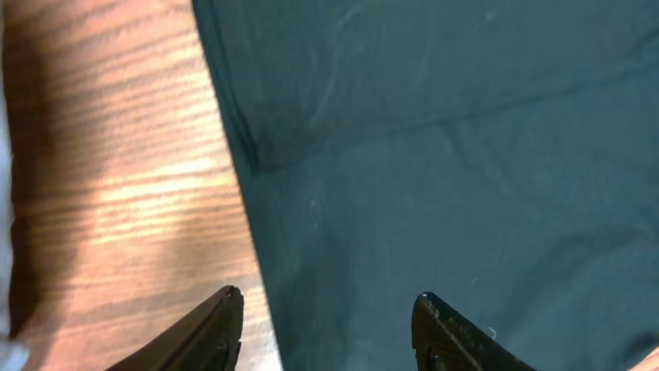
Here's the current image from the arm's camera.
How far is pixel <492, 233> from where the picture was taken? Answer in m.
0.234 metres
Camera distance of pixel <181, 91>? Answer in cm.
19.8 centimetres
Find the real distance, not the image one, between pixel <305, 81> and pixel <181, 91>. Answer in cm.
7.4 centimetres
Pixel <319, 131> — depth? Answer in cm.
21.3 centimetres
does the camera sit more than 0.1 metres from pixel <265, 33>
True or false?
True
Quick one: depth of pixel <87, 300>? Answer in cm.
18.9 centimetres
